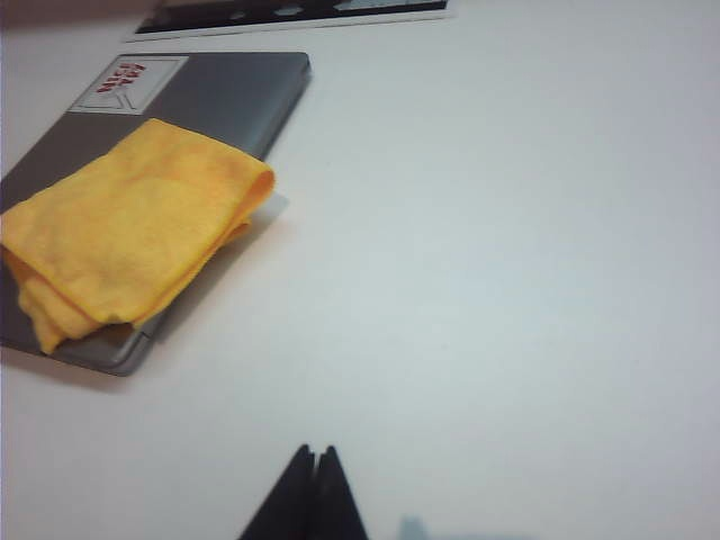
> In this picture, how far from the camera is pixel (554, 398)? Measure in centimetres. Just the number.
26.6
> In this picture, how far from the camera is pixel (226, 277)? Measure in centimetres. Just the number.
36.0
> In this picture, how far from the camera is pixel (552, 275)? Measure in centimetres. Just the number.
30.9
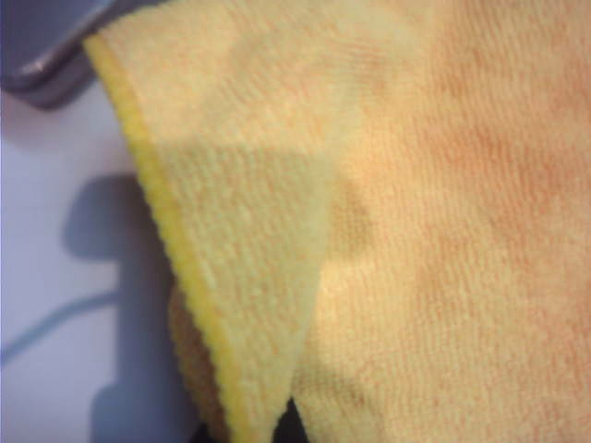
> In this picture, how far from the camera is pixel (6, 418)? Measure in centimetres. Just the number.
11.1
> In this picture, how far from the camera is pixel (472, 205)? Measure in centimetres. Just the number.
11.3
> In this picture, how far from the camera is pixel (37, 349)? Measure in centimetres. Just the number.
11.4
